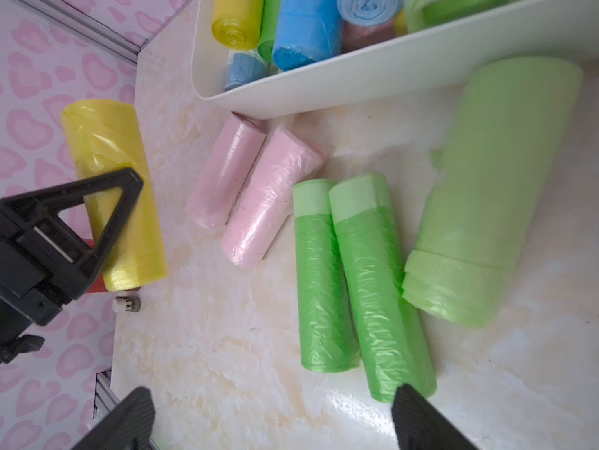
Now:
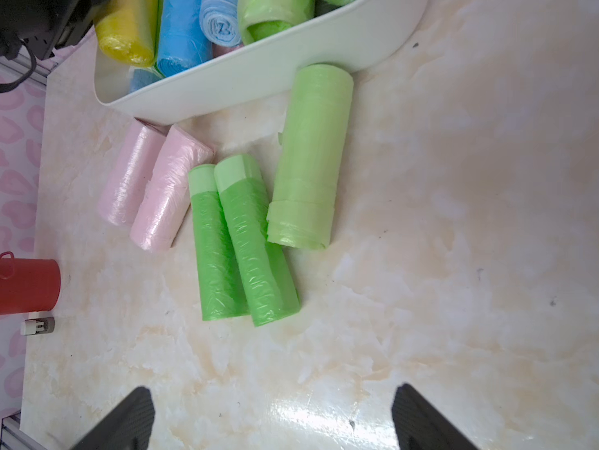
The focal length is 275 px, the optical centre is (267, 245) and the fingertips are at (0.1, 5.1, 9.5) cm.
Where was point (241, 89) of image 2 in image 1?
[378, 84]
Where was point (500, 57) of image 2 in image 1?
out of view
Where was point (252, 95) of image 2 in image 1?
[394, 91]
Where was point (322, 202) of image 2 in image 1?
[500, 265]
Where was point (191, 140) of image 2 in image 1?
[300, 147]
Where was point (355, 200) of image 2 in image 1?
[546, 257]
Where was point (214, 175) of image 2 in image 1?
[328, 196]
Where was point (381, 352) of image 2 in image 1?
out of view
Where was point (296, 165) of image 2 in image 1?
[464, 210]
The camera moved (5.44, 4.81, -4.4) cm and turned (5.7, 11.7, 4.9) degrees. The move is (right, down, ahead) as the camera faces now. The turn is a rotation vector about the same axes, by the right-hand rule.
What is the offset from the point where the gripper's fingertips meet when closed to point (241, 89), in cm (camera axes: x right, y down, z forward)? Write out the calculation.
In image 1: (378, 84)
Lens distortion: small
With the camera's turn undone = (378, 84) rotated by (-5.7, -11.7, -4.9) degrees = (302, 120)
Shift in x = 302 − 241 = 61 px
Pixels from centre = 302 − 267 = 35 px
Depth = (focal length × move right − pixels from centre × move ahead) ÷ shift = (275 × 5.44 − 35 × (-4.4)) ÷ 61 = (1496 − (-154)) ÷ 61 = 1650 ÷ 61 = 27.0 cm
Right of the camera ≈ -2.6 cm
Down from the camera ≈ -14.3 cm
From the fingertips = (right, down, depth) − fingertips = (-2.6, -14.3, 27.0) − (0.1, 5.1, 9.5) = (-2.7, -19.4, 17.5) cm
Between the fingers? no
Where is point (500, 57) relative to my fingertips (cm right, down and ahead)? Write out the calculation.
In image 1: out of view, so can't triangulate
Depth ≈ 19.2 cm
Right of the camera ≈ 16.3 cm
Down from the camera ≈ -12.2 cm
From the fingertips = (right, down, depth) − fingertips = (16.3, -12.2, 19.2) − (0.1, 5.1, 9.5) = (16.2, -17.3, 9.7) cm
Between the fingers? no
